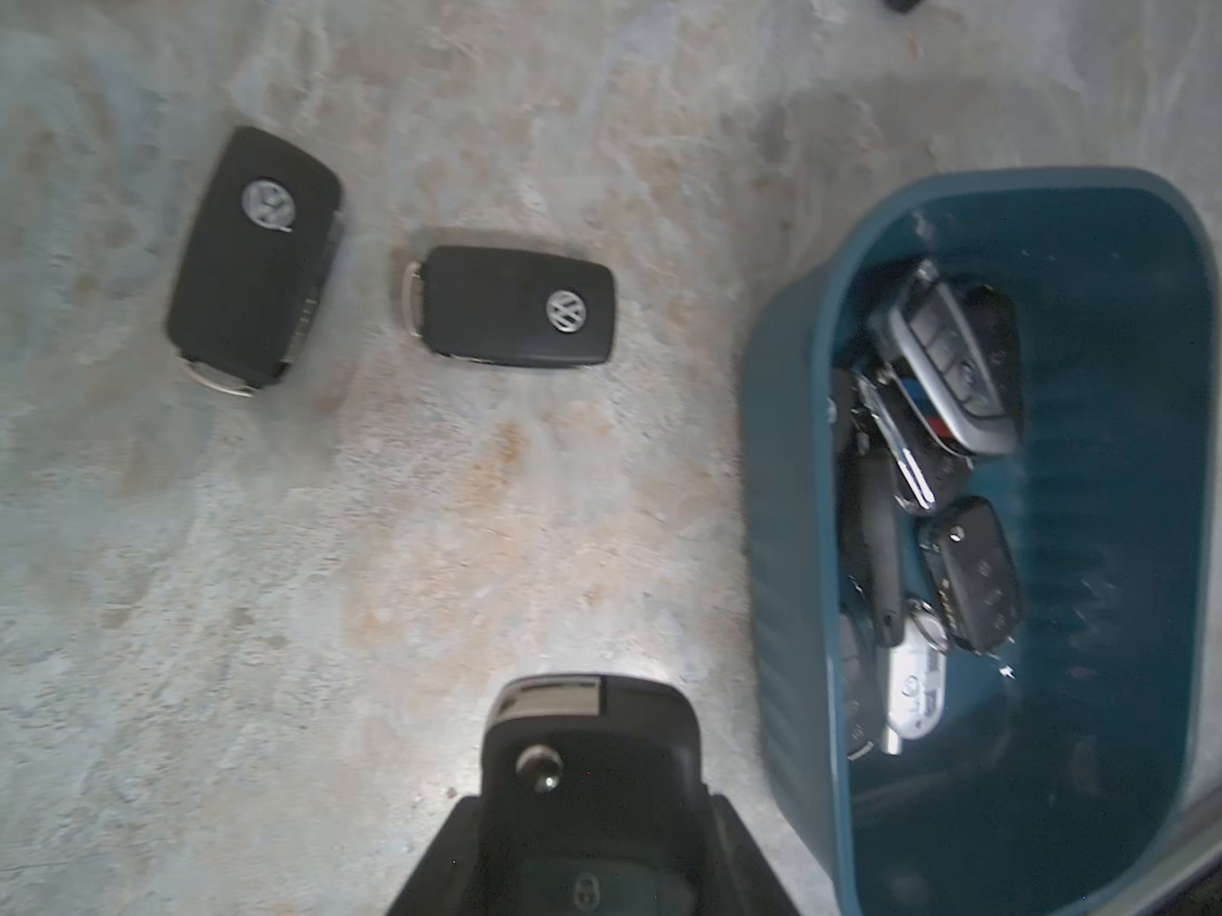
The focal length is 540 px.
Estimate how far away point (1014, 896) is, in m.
0.20
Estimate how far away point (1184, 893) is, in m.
0.32
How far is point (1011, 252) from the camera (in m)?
0.21
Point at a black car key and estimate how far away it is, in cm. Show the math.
Position in the image: (515, 307)
Endpoints: (403, 297), (616, 317)
Span in the image = √((616 - 403)² + (317 - 297)²) = 214 px
True span ≈ 6.9 cm
Depth = focal length × true span / span in the image = 540 × 6.9 / 214 = 17.4 cm
